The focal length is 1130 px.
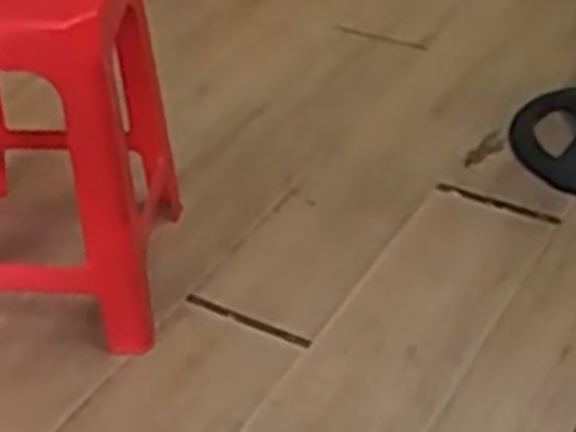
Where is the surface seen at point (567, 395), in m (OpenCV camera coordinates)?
(0.323, 0.206, 1.351)

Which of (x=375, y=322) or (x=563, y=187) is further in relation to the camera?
(x=563, y=187)

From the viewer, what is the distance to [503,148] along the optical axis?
176.4 cm

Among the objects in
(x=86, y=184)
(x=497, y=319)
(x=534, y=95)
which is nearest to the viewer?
(x=86, y=184)

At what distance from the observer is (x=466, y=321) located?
1461 mm

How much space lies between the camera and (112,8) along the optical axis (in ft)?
4.609

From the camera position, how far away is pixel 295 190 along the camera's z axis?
1.716 m

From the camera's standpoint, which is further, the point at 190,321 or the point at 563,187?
the point at 563,187

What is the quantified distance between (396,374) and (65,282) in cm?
41.2

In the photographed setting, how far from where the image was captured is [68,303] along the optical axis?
4.759 ft

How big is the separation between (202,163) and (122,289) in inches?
16.43

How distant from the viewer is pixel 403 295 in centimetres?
149.8

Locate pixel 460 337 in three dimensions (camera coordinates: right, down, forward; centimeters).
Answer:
(21.2, 14.9, 142.5)

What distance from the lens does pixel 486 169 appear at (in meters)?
1.752

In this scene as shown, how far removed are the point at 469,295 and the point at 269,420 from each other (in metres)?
0.342

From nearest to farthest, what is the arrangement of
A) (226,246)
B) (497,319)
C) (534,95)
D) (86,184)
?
(86,184), (497,319), (226,246), (534,95)

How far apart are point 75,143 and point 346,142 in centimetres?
72.0

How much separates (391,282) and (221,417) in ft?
1.045

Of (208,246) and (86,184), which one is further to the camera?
(208,246)

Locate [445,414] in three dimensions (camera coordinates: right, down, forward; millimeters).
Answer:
(180, 226, 1329)

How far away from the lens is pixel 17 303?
147.5cm

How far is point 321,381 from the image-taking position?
4.489 feet

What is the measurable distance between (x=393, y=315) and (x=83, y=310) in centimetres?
39.4
